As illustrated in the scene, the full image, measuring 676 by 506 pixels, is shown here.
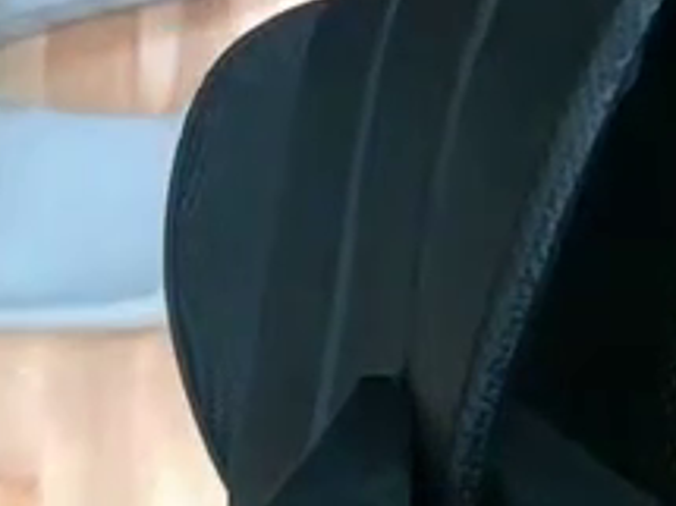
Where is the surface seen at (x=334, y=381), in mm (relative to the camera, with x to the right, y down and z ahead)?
(0, 15, 119)

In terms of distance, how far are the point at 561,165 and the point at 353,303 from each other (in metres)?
0.04

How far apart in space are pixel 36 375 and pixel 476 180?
0.34 meters

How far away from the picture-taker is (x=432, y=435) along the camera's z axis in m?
0.09

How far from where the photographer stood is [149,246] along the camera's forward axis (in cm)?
38.3

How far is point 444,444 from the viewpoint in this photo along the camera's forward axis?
0.09m

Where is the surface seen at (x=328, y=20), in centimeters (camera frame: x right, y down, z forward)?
(-0.1, -3.2, 14.2)

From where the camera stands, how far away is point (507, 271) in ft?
0.27

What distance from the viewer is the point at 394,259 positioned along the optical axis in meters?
0.11

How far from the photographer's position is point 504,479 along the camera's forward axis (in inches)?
3.21

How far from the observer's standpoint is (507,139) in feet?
0.30

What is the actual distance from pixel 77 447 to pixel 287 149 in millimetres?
278

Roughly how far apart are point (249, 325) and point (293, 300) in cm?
1.3

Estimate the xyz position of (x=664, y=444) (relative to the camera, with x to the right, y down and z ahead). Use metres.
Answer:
(0.042, 0.025, 0.132)

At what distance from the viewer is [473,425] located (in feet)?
0.29

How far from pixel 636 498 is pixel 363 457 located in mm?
22

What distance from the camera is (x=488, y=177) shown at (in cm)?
9.3
